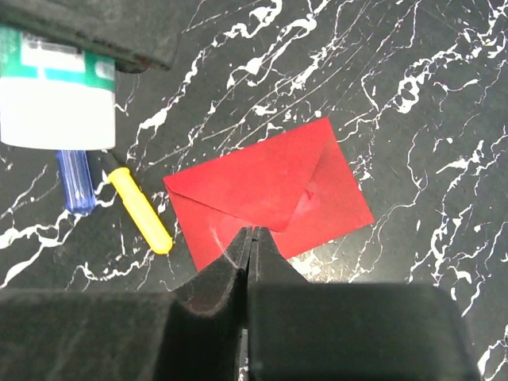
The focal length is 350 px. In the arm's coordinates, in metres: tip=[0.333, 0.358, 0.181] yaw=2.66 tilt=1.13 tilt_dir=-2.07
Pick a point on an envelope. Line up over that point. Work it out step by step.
Envelope: at (280, 186)
Where the gripper would land: (251, 259)
Error right in the picture ≈ 0.026 m
Error up in the picture ≈ 0.065 m
Picture right, in the arm's axes = (cos(yaw), sin(yaw)) = (cos(2.66), sin(2.66)) = (-0.886, 0.463)
Picture up, in the arm's axes = (-sin(yaw), cos(yaw)) = (-0.463, -0.886)
Move = error right · picture right + error up · picture up = 0.026 · (-0.886, 0.463) + 0.065 · (-0.463, -0.886) = (-0.053, -0.046) m
Goal = tip + move = (0.333, 0.358) + (-0.053, -0.046) = (0.280, 0.312) m
Length of the move = √((-0.053)² + (-0.046)²) = 0.070 m
Lined up before the move (within 0.02 m)? 0.070 ≥ 0.02, so no
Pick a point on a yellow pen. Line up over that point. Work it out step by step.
Yellow pen: at (135, 202)
Where the gripper would land: (251, 259)
Error right in the picture ≈ -0.099 m
Error up in the picture ≈ 0.047 m
Picture right, in the arm's axes = (cos(yaw), sin(yaw)) = (cos(2.66), sin(2.66)) = (-0.886, 0.463)
Picture up, in the arm's axes = (-sin(yaw), cos(yaw)) = (-0.463, -0.886)
Move = error right · picture right + error up · picture up = -0.099 · (-0.886, 0.463) + 0.047 · (-0.463, -0.886) = (0.066, -0.087) m
Goal = tip + move = (0.333, 0.358) + (0.066, -0.087) = (0.399, 0.271) m
Length of the move = √(0.066² + (-0.087)²) = 0.109 m
Lined up before the move (within 0.02 m)? 0.109 ≥ 0.02, so no
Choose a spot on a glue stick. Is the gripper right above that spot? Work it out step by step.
Glue stick: at (55, 78)
Where the gripper would land: (251, 259)
Error right in the picture ≈ -0.034 m
Error up in the picture ≈ 0.014 m
Picture right, in the arm's axes = (cos(yaw), sin(yaw)) = (cos(2.66), sin(2.66)) = (-0.886, 0.463)
Picture up, in the arm's axes = (-sin(yaw), cos(yaw)) = (-0.463, -0.886)
Move = error right · picture right + error up · picture up = -0.034 · (-0.886, 0.463) + 0.014 · (-0.463, -0.886) = (0.024, -0.028) m
Goal = tip + move = (0.333, 0.358) + (0.024, -0.028) = (0.357, 0.330) m
Length of the move = √(0.024² + (-0.028)²) = 0.037 m
Lined up (within 0.02 m)? 0.037 ≥ 0.02, so no
